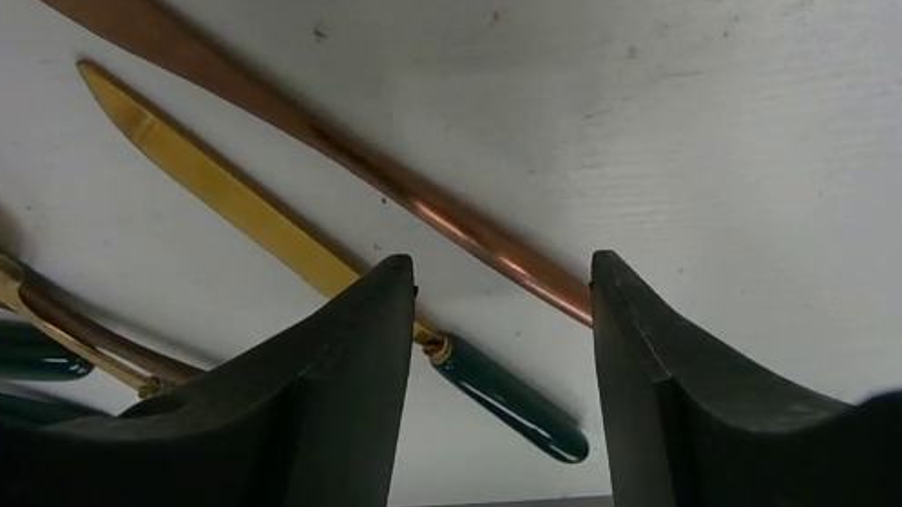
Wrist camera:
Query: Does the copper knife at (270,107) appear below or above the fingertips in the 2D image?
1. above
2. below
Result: 1
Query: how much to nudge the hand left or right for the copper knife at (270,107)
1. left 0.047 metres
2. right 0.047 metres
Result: 1
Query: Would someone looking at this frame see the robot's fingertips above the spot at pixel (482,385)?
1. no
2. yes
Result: 2
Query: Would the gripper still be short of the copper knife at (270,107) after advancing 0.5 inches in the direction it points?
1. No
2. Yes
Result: 2
